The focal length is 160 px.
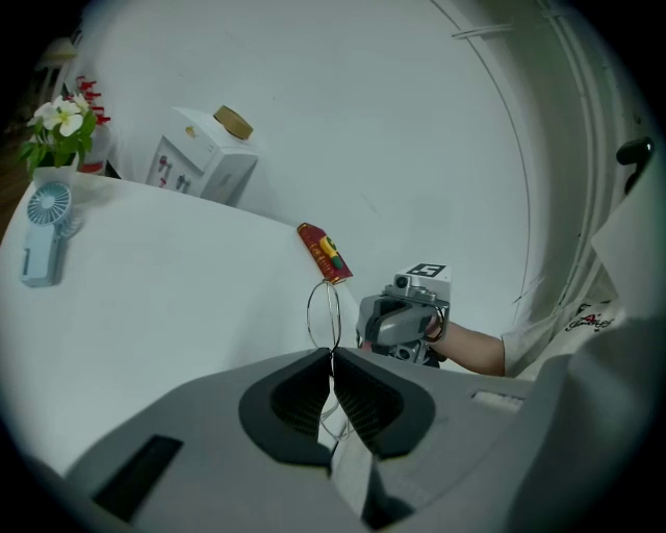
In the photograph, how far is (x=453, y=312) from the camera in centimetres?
86.4

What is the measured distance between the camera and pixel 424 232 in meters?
0.828

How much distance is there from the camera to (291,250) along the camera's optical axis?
0.528 meters

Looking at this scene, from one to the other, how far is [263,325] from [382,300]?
0.734 feet

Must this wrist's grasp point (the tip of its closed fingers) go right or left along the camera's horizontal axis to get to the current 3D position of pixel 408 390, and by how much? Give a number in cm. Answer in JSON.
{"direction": "right", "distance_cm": 2.1}

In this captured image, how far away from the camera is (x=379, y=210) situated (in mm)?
763

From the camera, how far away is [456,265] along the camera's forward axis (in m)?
0.852

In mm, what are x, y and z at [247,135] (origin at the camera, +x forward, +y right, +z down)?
(445, -325, -505)

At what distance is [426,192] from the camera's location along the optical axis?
2.319 ft

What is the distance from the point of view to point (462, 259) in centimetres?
85.3

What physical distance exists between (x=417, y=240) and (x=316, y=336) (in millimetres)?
795

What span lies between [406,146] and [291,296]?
0.816 meters

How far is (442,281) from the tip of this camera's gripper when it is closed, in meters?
0.164

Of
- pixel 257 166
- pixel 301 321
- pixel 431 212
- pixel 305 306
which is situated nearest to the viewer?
pixel 301 321

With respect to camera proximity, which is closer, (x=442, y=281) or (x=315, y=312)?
(x=442, y=281)

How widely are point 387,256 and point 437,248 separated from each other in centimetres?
33.5

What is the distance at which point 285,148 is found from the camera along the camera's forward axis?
584mm

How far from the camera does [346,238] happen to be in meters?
0.841

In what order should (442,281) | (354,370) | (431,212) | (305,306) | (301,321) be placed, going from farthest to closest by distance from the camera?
(431,212) → (305,306) → (301,321) → (442,281) → (354,370)

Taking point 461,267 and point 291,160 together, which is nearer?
point 291,160

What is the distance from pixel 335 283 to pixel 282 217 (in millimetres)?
444

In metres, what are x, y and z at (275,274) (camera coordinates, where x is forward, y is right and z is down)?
(0.392, -0.149, 0.015)

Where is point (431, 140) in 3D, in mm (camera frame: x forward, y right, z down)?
(562, 481, -630)

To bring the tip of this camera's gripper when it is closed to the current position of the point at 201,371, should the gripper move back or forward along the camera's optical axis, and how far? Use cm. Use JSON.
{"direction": "forward", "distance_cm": 3.9}

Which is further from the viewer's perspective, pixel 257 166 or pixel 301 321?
pixel 257 166

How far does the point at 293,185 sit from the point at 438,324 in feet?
2.487

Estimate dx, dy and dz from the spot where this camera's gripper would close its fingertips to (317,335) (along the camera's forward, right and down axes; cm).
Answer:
(28.4, -4.7, 12.4)
